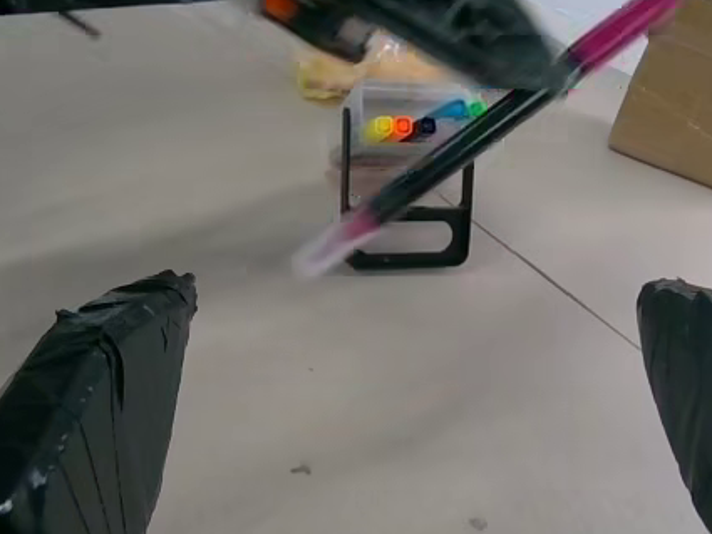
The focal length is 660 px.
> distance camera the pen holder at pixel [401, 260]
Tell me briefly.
14.7 inches or so.
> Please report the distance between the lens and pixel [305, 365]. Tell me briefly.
It's about 12.4 inches away.
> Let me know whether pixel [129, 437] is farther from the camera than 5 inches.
No.
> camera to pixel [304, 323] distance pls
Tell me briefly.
Roughly 13.3 inches.
